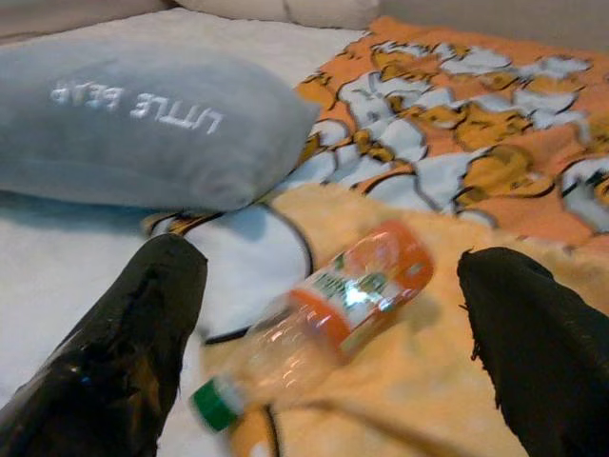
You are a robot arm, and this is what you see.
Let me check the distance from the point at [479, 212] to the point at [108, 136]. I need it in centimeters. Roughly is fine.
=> 35 cm
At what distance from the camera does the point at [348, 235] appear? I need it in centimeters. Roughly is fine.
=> 30 cm
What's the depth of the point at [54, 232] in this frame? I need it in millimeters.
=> 391 mm
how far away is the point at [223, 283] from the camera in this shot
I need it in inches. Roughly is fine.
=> 11 in
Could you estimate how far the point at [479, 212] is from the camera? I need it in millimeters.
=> 393 mm
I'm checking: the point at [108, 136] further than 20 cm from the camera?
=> yep
